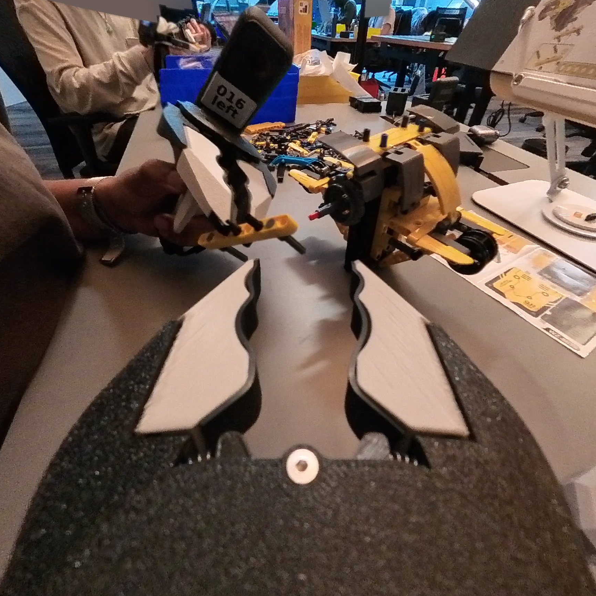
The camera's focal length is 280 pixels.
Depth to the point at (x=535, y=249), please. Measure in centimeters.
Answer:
31.1cm.
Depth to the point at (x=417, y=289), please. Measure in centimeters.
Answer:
26.6cm.
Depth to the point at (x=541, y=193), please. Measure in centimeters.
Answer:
40.0cm.
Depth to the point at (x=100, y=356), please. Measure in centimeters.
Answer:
21.6cm.
